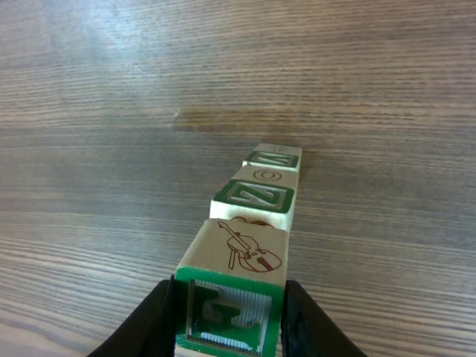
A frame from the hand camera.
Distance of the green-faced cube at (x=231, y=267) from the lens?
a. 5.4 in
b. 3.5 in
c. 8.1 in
b

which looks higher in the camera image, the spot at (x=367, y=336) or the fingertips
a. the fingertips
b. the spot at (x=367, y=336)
a

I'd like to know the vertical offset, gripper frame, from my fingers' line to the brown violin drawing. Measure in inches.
0.4 in up

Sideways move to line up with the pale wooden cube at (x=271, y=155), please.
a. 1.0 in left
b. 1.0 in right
b

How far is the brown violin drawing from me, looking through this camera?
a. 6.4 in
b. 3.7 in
b

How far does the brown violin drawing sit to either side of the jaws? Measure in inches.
0.3 in right

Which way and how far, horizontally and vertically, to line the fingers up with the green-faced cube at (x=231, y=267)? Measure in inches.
0.0 in right, 0.4 in up

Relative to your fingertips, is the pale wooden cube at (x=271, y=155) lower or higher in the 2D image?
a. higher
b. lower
a

